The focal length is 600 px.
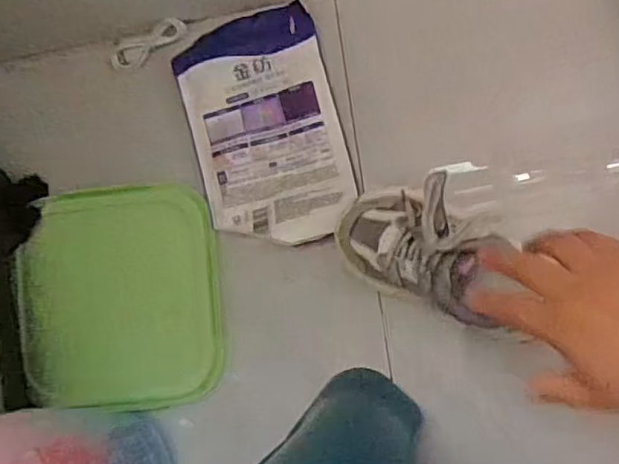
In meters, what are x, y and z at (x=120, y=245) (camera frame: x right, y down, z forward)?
(-0.161, 0.012, 0.569)

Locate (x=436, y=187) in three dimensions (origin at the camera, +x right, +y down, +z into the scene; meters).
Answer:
(0.095, -0.034, 0.431)

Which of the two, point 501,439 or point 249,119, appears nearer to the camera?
point 501,439

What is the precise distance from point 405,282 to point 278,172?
0.167 metres

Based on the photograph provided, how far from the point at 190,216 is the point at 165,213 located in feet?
0.068

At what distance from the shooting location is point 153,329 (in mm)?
565

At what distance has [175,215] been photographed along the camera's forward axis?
1.875ft

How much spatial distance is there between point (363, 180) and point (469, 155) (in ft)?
0.331

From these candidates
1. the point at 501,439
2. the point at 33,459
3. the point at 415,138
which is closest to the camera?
the point at 33,459

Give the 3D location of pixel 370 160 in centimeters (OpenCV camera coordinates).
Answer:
(5.8, -6.6, 54.6)

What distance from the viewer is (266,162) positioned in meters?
0.561

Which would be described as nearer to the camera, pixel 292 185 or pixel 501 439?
pixel 501 439

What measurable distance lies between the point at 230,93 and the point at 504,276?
1.056ft

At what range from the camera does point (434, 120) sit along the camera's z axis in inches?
21.60

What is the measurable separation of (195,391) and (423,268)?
25.0cm

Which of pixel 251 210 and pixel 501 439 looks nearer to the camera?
pixel 501 439

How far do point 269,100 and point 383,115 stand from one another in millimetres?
105

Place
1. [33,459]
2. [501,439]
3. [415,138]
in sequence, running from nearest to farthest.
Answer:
[33,459]
[501,439]
[415,138]

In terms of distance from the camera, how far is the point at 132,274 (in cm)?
57.0

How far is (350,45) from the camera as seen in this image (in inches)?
21.91

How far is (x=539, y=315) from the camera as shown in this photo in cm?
34.1

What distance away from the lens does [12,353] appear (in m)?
0.558

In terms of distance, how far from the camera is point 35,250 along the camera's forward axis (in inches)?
23.36
